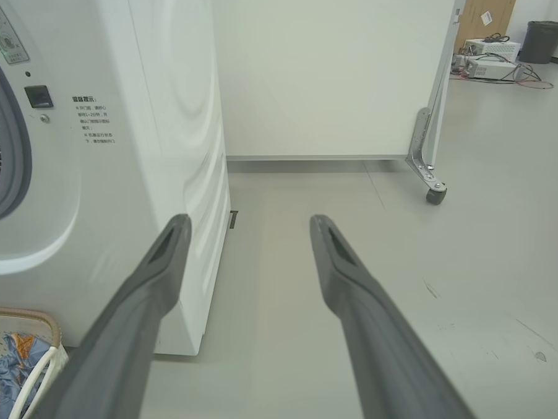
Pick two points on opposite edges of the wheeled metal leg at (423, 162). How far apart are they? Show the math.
Physical size ≈ 24.8 cm
Endpoints: (415, 122), (432, 203)
Apparent size = √((432 − 415)² + (203 − 122)²) = 83 px
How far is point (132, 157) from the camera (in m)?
0.30
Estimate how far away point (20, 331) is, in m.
0.48
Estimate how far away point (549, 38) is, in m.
2.06
